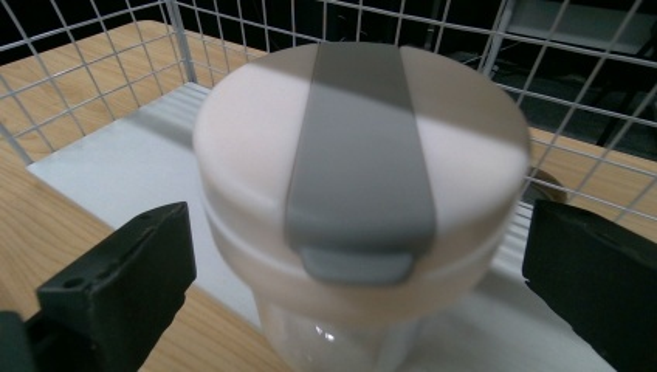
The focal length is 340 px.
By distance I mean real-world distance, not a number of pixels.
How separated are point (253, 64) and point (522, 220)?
7.37 inches

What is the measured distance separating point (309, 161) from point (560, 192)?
0.809ft

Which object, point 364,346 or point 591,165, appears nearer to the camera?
point 364,346

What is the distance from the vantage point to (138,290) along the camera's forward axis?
0.06m

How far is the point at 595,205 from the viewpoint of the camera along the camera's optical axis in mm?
236

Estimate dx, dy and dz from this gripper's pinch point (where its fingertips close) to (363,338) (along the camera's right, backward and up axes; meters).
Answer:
(0.002, 0.012, -0.039)

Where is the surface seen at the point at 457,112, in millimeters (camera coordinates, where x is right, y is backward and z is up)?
(30, -77, 17)

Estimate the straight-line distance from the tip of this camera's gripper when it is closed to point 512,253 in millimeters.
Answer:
126

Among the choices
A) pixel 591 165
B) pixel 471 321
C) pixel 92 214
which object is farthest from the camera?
pixel 591 165

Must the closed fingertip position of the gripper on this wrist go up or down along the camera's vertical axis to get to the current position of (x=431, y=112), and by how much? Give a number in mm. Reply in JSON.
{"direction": "up", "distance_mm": 23}

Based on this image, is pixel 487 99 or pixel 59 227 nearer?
pixel 487 99

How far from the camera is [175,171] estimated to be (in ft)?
0.77

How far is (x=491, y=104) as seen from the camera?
3.15 inches

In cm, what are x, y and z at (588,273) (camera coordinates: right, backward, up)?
(5.2, -6.6, -1.7)

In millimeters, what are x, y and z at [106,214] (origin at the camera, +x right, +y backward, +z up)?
(-137, -207, -18)

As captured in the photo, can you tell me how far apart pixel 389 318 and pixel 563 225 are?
1.66 inches

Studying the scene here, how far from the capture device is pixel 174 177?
0.755 ft

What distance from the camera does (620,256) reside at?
60 mm

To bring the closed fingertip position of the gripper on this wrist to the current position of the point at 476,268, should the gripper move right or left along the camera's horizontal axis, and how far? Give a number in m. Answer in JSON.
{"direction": "right", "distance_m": 0.022}

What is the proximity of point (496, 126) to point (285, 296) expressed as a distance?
58 mm

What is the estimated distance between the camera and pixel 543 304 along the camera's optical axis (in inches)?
6.59

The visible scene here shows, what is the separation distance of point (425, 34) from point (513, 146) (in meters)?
2.17

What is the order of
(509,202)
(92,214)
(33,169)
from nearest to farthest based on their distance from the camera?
(509,202) < (92,214) < (33,169)

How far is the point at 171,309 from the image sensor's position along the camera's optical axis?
72 millimetres

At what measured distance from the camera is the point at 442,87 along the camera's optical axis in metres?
0.09

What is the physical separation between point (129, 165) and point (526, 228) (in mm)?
267

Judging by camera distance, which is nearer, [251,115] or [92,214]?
[251,115]
